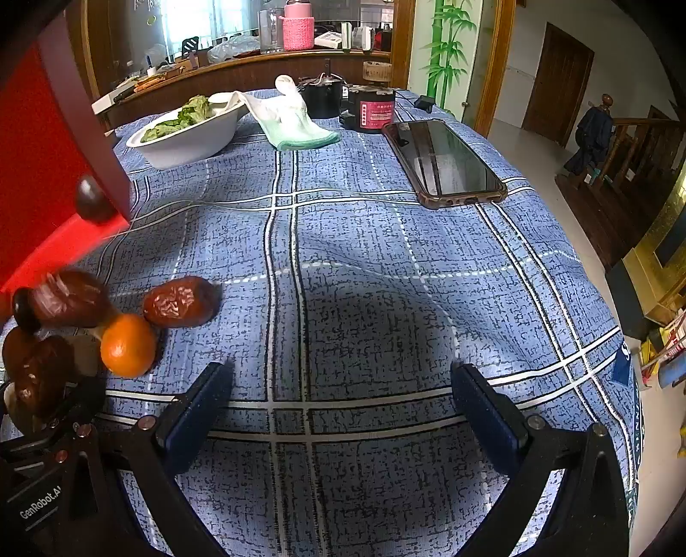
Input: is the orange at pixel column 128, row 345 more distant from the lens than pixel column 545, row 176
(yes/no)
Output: no
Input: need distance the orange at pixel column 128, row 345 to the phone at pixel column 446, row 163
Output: Roughly 256 mm in a straight line.
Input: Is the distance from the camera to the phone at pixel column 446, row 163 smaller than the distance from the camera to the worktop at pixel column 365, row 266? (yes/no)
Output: no
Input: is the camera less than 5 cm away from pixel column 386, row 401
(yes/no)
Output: no
